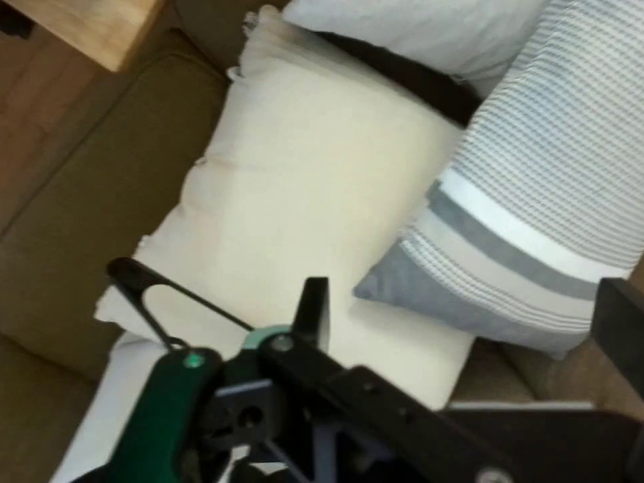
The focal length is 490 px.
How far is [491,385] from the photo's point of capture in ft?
2.37

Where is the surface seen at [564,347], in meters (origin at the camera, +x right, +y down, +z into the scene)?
(0.282, 0.124, 0.549)

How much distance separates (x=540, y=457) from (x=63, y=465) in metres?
0.57

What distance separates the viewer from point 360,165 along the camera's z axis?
1.856 ft

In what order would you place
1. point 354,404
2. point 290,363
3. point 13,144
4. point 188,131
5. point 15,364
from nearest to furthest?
point 354,404
point 290,363
point 188,131
point 15,364
point 13,144

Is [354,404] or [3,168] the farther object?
[3,168]

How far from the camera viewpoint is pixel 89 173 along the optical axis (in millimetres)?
713

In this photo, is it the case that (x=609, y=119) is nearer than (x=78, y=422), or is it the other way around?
(x=609, y=119)

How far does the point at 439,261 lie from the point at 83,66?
3.366 feet

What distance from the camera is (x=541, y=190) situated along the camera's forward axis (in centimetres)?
45.0

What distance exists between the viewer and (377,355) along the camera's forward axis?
59.7 cm

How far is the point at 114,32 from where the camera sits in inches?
16.47

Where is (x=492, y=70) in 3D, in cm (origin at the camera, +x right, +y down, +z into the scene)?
(20.9, -21.0, 58.9)

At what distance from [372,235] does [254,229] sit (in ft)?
0.44

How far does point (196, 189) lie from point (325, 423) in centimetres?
51.1

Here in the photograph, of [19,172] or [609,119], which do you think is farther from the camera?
[19,172]

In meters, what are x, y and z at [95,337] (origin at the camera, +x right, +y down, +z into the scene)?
(-0.360, 0.153, 0.824)

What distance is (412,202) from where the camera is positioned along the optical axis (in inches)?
22.48

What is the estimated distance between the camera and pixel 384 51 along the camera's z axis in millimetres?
635

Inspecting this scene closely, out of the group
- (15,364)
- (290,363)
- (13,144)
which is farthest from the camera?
(13,144)

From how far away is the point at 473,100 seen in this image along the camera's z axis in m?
0.67

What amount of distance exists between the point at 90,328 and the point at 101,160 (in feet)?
0.92

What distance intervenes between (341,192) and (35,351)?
60.1 centimetres
